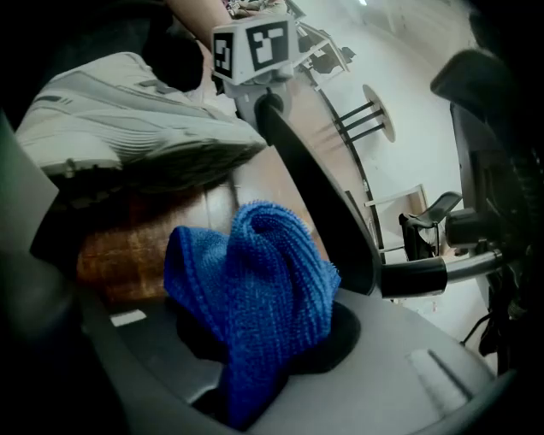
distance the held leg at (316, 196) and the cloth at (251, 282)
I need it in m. ~0.140 meters.
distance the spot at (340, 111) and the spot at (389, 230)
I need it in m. ~2.400 meters.
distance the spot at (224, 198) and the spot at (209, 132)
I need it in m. ~0.126 meters.
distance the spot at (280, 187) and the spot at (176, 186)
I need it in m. ~0.225 meters.
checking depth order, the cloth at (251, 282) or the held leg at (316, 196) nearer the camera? The cloth.
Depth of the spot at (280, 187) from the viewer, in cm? ~30.3 centimeters.
